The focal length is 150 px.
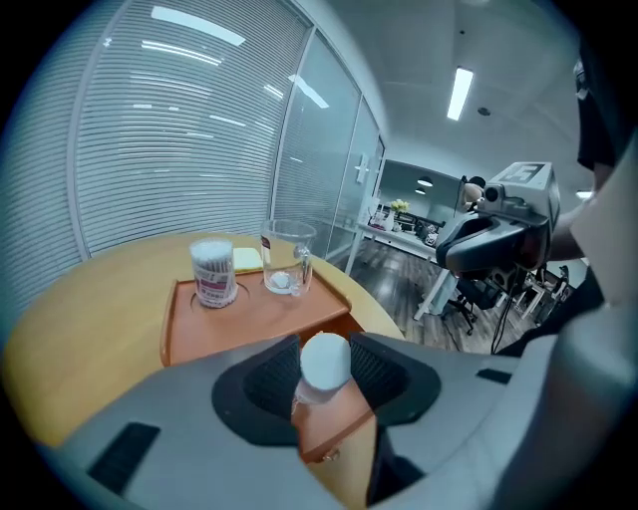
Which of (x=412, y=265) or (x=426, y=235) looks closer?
(x=426, y=235)

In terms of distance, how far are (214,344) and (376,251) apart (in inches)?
129.45

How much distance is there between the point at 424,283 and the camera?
7.342 feet

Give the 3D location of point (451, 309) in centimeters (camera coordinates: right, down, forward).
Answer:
(183.6, 75.1, 166.1)

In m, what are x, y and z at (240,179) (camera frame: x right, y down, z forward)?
(-0.459, -0.440, 0.750)

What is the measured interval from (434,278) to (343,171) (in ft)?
8.367

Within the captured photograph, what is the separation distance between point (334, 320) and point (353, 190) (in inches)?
90.40

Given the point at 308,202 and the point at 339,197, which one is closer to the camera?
the point at 308,202

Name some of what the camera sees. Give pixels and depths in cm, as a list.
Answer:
- box (248,314): 17.4 cm
- small bottle (325,361): 9.6 cm

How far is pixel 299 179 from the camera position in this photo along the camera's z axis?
1.143 metres

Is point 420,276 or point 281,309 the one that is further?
point 420,276

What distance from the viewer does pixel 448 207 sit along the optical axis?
338.1cm

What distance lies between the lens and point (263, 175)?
2.840 ft

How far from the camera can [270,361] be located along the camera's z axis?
6.7cm

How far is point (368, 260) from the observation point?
103.21 inches

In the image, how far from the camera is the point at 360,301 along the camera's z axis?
35.8cm

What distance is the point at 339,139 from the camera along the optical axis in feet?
4.439

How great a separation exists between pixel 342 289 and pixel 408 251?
3959 mm
